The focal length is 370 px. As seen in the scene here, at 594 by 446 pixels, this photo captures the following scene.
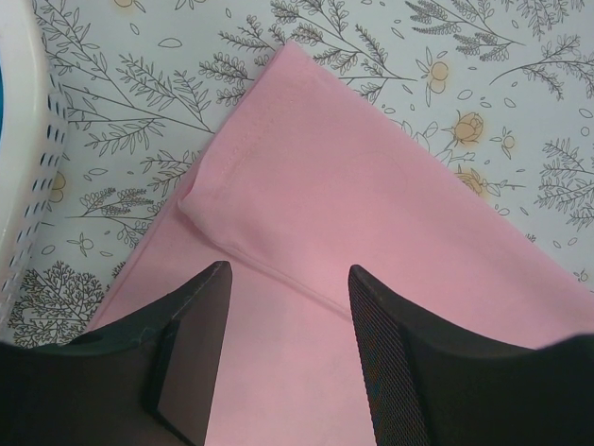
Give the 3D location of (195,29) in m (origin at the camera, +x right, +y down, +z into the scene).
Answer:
(-0.052, -0.099, 0.188)

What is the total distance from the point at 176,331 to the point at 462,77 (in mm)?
215

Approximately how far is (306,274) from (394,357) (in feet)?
0.46

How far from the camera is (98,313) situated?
0.20 metres

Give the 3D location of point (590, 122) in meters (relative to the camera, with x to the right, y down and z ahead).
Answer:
(0.189, -0.065, 0.239)

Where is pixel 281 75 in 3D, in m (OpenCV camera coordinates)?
(-0.008, -0.079, 0.198)

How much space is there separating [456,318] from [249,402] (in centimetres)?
14.4

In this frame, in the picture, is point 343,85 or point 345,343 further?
point 345,343

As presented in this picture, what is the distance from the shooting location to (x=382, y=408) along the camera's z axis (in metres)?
0.09

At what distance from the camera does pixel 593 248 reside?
0.840 ft

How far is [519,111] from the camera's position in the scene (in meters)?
0.23

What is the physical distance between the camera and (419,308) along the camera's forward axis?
0.323 feet

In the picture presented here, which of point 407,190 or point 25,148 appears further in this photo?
point 407,190

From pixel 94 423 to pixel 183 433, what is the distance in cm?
3.9

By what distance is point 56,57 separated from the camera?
0.587ft

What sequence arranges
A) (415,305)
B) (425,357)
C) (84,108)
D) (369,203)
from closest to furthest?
1. (425,357)
2. (415,305)
3. (84,108)
4. (369,203)

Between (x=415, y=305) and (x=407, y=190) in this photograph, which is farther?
(x=407, y=190)

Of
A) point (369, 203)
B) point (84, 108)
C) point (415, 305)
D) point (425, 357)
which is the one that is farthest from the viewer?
point (369, 203)

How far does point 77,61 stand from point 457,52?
0.675 feet

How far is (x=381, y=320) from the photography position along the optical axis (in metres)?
0.09

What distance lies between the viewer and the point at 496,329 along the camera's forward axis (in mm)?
251

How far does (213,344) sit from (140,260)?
103mm

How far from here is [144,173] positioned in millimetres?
195
